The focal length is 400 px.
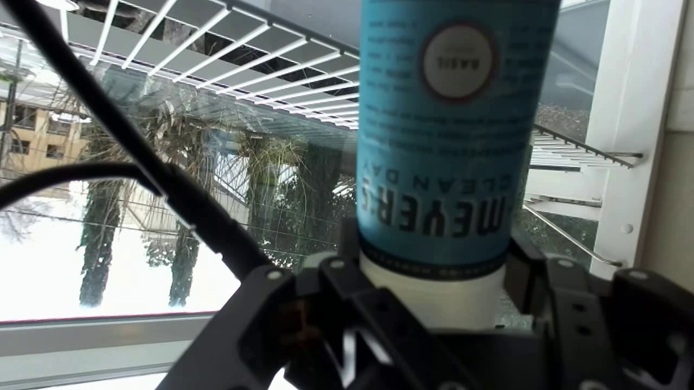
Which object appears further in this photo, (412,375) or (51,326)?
(51,326)

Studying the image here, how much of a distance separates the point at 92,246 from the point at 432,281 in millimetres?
500

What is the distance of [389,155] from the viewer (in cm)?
11.8

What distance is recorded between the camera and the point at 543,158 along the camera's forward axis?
24.22 inches

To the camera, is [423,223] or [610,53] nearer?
[423,223]

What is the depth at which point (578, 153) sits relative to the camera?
19.89 inches

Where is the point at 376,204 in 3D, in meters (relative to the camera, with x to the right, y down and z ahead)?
(0.009, 0.003, 0.128)

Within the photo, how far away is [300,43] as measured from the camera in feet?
0.851

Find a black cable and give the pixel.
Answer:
(206, 233)

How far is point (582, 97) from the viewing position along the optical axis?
649 mm

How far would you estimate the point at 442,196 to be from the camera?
0.379ft

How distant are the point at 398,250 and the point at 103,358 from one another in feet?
1.610

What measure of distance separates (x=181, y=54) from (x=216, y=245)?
0.946 feet

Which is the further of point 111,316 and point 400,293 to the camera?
point 111,316

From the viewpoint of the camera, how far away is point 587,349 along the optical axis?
80 mm

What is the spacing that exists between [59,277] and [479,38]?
1.783 ft

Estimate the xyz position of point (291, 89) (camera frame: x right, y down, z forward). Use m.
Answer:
(-0.062, -0.116, 0.429)

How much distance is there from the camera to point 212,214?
13.9cm

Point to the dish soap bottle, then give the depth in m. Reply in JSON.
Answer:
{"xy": [444, 162], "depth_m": 0.112}
